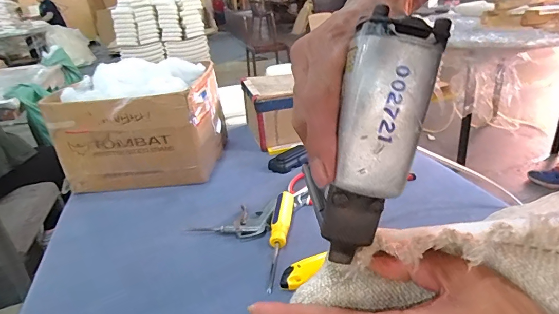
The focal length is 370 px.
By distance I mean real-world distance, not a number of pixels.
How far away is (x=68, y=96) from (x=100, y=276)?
0.350 m

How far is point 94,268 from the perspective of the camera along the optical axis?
57.3cm

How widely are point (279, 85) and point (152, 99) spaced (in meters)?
0.355

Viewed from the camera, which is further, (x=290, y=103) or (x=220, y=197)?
(x=290, y=103)

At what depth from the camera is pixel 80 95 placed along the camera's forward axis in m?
0.705

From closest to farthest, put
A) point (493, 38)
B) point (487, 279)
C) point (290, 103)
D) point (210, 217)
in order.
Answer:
point (487, 279)
point (210, 217)
point (290, 103)
point (493, 38)

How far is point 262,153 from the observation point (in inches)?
34.06

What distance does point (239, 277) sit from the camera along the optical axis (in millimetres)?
527

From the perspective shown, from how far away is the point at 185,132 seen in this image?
0.704 metres

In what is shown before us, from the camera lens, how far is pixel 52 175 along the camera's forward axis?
155.9 cm

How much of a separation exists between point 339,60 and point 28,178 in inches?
64.89

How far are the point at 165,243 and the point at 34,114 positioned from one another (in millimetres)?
1486

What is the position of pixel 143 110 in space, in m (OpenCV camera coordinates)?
(-0.245, -0.084, 0.672)

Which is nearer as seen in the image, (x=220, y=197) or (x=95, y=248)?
(x=95, y=248)

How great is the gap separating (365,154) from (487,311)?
0.099 metres

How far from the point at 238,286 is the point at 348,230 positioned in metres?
0.340

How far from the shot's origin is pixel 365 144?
18.7cm

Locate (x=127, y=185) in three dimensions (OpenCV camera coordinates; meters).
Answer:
(-0.309, 0.058, 0.762)

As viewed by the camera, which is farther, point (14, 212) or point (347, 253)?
point (14, 212)

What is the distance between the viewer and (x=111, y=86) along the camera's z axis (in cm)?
72.7

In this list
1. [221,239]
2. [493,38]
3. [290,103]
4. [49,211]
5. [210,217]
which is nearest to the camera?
[221,239]

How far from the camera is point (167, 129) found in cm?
69.4

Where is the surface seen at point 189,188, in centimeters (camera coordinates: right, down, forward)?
(-18.1, 6.3, 75.5)
